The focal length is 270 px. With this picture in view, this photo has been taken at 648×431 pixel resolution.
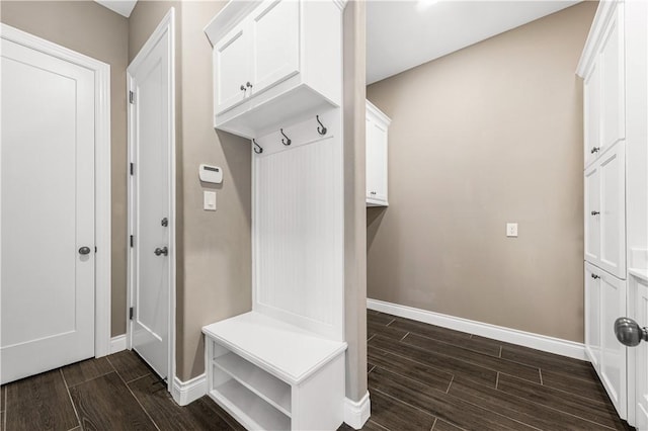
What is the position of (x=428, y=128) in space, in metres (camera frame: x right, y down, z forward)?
(1.13, -0.93, 2.85)

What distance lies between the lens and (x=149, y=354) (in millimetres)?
1962

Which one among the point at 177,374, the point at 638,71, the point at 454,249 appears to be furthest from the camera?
the point at 454,249

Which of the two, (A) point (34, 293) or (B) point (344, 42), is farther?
(A) point (34, 293)

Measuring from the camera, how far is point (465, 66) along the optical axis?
2635mm

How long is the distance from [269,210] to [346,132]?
0.77 m

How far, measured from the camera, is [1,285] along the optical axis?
1.74 meters

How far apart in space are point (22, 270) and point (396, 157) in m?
3.33

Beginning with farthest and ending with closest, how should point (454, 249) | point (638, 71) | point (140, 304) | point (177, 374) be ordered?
point (454, 249)
point (140, 304)
point (177, 374)
point (638, 71)

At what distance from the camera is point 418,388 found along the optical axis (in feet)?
5.70

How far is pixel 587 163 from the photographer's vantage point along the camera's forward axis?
194 cm

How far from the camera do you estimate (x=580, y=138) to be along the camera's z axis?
2.10 metres

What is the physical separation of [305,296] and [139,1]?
8.77 ft

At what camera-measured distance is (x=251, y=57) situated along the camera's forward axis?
1.48 metres

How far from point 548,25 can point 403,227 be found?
2.14 metres

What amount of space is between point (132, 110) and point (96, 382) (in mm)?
2047

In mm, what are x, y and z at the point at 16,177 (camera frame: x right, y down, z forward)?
(-2072, -256, 1788)

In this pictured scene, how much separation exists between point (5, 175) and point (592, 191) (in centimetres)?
396

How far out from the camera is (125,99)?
7.51ft

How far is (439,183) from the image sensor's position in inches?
109

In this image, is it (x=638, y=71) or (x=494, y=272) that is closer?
(x=638, y=71)

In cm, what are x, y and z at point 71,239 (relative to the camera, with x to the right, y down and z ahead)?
(-191, 18, 201)

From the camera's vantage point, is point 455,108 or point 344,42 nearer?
point 344,42
